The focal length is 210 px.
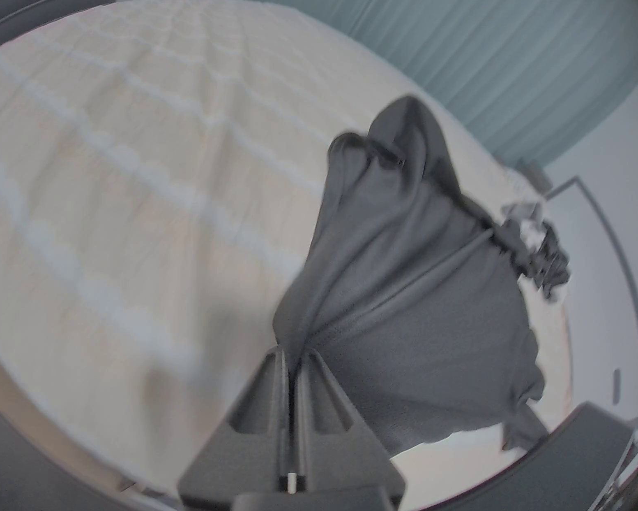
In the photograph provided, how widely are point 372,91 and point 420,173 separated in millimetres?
291

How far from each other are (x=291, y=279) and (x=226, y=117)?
14.4cm

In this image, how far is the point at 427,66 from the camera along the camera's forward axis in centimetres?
97.8

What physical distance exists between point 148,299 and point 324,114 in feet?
0.844

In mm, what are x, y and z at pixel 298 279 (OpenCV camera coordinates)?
(-12, 14, 124)

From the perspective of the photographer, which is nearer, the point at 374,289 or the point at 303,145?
the point at 374,289

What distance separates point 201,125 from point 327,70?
1.030 ft

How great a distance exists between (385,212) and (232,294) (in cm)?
13.4

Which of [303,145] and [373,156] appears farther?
[373,156]

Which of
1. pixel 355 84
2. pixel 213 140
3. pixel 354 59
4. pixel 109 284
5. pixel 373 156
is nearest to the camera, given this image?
pixel 109 284

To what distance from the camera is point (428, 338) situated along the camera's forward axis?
15.7 centimetres

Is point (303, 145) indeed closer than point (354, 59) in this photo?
Yes

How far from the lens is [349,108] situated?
0.875 feet

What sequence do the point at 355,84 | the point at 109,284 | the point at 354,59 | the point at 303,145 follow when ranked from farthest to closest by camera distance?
the point at 354,59 → the point at 355,84 → the point at 303,145 → the point at 109,284

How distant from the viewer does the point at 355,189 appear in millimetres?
172

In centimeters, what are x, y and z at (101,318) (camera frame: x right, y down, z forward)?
(-9.9, 3.2, 6.7)

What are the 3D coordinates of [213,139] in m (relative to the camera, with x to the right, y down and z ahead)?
(-0.078, -0.087, 0.133)

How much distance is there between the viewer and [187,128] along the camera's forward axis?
127 millimetres

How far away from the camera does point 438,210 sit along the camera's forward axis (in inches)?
9.29

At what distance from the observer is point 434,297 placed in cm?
17.7

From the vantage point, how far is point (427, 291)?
0.173 meters

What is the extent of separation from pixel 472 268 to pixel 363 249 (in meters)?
0.174

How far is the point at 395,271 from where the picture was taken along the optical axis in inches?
6.26
